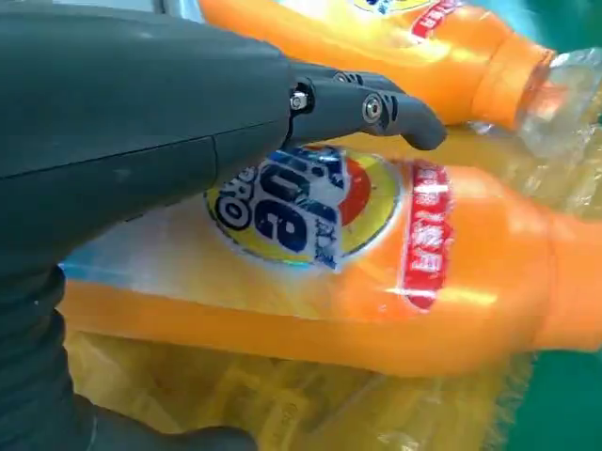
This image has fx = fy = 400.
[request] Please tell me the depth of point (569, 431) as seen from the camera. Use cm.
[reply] Close to 14.6 cm.
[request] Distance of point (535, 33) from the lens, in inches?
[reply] About 14.8 in.
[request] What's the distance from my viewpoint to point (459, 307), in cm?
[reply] Roughly 12.5 cm from the viewpoint.
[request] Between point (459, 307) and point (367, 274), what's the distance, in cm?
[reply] They're about 3.1 cm apart.
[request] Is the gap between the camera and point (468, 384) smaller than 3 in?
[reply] no
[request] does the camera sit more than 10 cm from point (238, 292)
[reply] yes
